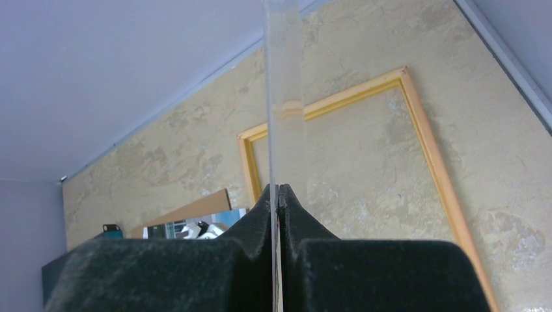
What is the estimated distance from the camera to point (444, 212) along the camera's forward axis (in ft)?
1.350

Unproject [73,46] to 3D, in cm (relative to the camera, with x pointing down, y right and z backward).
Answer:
(-20.3, -37.0, -49.7)

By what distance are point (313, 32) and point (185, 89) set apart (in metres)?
0.332

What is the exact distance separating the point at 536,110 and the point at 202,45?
22.81 inches

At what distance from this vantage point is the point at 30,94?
56.3cm

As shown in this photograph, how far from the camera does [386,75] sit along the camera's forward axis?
1.558 ft

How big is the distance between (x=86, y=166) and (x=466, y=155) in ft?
3.144

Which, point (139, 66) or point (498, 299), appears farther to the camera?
point (139, 66)

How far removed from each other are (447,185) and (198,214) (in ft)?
1.556

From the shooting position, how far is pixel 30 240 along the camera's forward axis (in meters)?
0.795

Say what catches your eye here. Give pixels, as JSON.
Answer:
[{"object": "clear pane", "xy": [282, 98]}]

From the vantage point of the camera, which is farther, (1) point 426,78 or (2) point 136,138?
(2) point 136,138

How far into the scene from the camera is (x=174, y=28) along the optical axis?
53.0 cm

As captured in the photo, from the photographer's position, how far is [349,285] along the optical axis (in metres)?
0.031

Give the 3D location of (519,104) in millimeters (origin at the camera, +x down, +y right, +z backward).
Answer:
(-78, 333, -391)

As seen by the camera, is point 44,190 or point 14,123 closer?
point 14,123

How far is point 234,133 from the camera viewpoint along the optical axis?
606mm

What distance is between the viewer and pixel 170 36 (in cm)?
54.1
